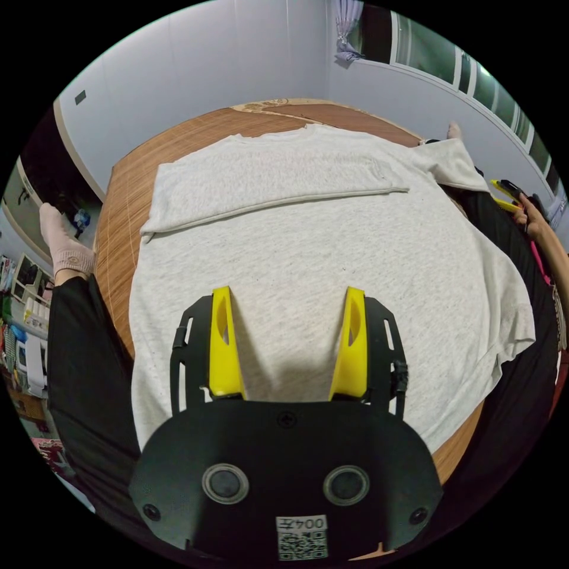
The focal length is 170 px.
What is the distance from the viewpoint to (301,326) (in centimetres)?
18.6

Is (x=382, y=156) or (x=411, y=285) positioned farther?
(x=382, y=156)

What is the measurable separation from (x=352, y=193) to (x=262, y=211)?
173 mm

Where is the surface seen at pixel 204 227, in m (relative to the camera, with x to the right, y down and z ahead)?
(-0.138, -0.104, 0.245)

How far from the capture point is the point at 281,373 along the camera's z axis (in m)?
0.166

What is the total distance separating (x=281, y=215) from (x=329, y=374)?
0.779 feet

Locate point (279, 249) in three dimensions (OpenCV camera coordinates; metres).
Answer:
(-0.011, -0.058, 0.229)

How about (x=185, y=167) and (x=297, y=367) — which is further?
(x=185, y=167)

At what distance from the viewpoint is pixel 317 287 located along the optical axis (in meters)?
0.205

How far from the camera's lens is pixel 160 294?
0.649 feet

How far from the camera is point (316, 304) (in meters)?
0.196

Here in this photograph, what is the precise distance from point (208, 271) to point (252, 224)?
0.326ft

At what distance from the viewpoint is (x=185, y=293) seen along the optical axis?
0.201 meters

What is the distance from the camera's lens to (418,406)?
0.137 meters

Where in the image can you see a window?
[451, 58]

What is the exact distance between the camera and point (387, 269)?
215 millimetres

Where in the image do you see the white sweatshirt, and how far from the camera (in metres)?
(319, 249), 0.229 metres

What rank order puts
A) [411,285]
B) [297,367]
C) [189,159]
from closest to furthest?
[297,367] < [411,285] < [189,159]

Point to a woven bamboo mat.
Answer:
(118, 195)

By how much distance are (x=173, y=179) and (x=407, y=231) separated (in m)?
0.513
